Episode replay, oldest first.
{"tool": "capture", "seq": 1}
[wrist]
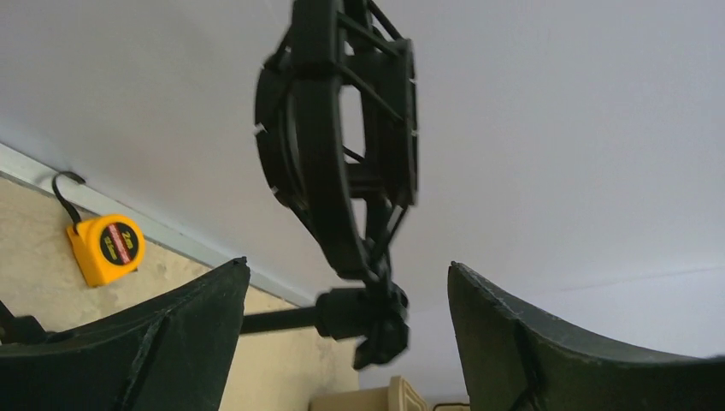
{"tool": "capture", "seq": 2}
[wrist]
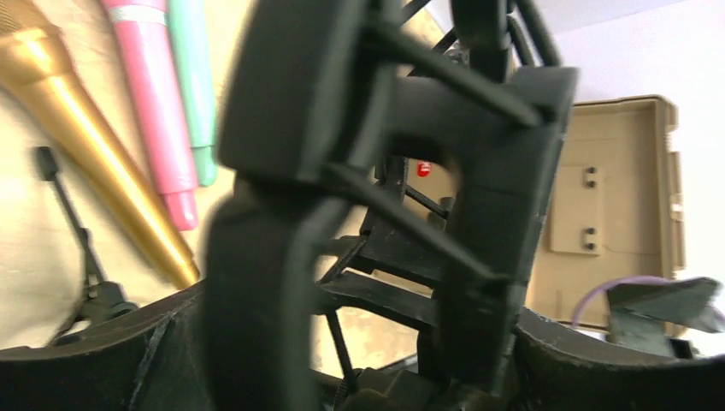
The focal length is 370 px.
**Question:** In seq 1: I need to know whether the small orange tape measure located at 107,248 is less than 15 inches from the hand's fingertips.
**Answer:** Yep.

